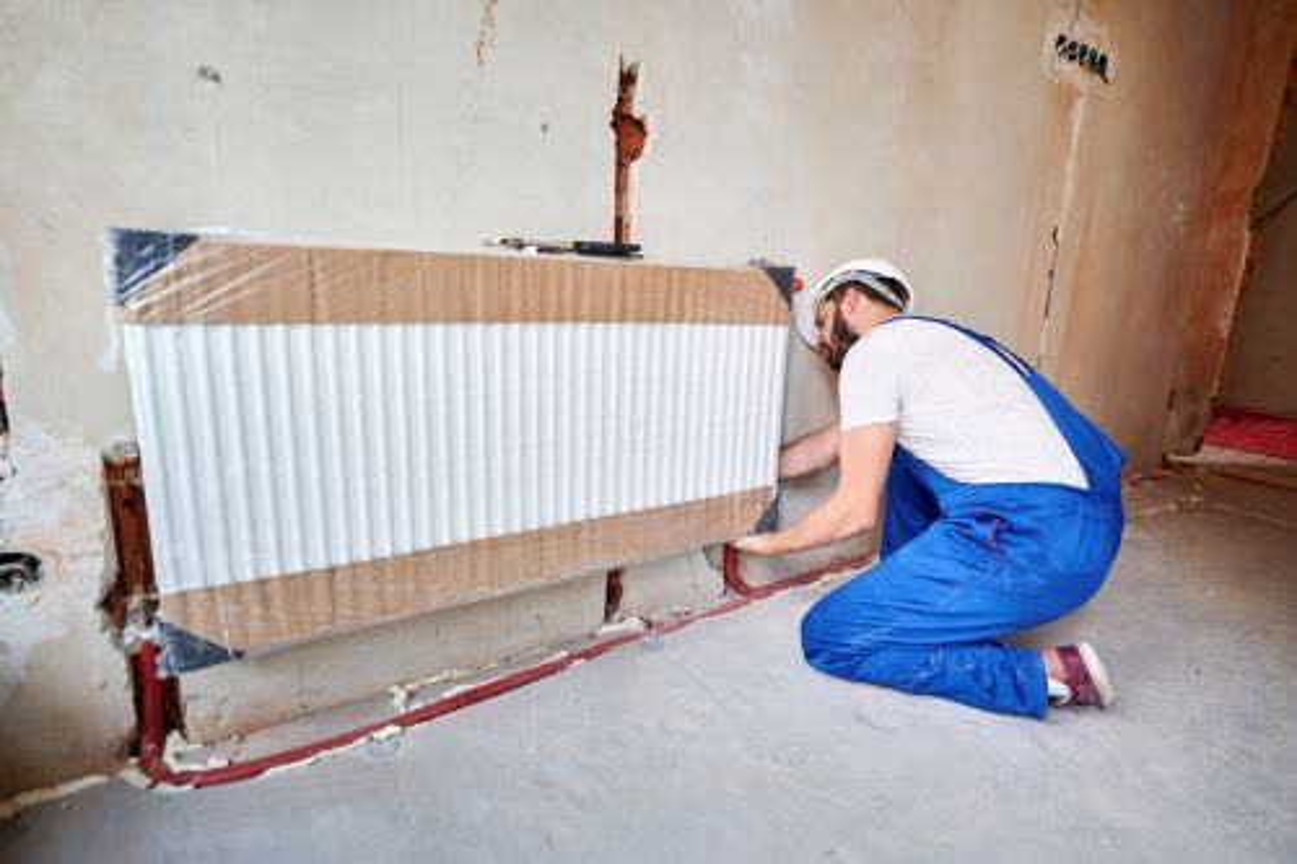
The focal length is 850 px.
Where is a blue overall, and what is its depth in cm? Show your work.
Pixel: (974, 574)
Endpoints: (849, 678), (1108, 444)
Apparent size = sqrt((1108 - 849)**2 + (678 - 444)**2) = 349 px
Physical size ~ 64.4 cm
Depth = focal length * physical size / apparent size = 850 * 64.4 / 349 = 156.8 cm
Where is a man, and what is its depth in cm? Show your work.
Pixel: (950, 504)
Endpoints: (862, 260), (1023, 712)
Apparent size = sqrt((1023 - 862)**2 + (712 - 260)**2) = 480 px
Physical size ~ 89.1 cm
Depth = focal length * physical size / apparent size = 850 * 89.1 / 480 = 157.8 cm
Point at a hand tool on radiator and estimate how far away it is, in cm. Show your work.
Pixel: (566, 247)
Endpoints: (486, 242), (639, 252)
Apparent size = sqrt((639 - 486)**2 + (252 - 242)**2) = 153 px
Physical size ~ 26.2 cm
Depth = focal length * physical size / apparent size = 850 * 26.2 / 153 = 145.6 cm
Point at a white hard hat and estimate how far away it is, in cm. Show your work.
Pixel: (849, 276)
Endpoints: (795, 315), (898, 271)
Apparent size = sqrt((898 - 795)**2 + (315 - 271)**2) = 112 px
Physical size ~ 23.1 cm
Depth = focal length * physical size / apparent size = 850 * 23.1 / 112 = 175.3 cm
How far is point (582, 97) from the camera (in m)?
1.49
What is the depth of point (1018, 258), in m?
2.37
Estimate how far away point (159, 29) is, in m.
1.14
